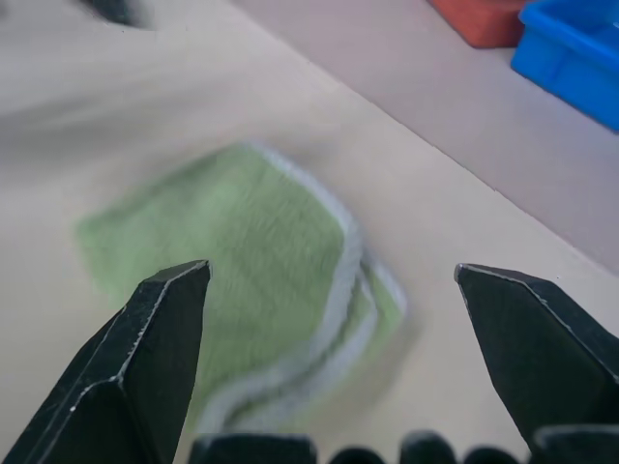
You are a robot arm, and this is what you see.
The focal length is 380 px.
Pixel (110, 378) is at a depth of 5.7 cm.
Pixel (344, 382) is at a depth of 18.7 cm.
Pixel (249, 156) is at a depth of 27.6 cm.
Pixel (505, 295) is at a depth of 8.1 cm.
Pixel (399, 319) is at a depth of 20.9 cm.
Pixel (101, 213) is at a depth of 23.2 cm.
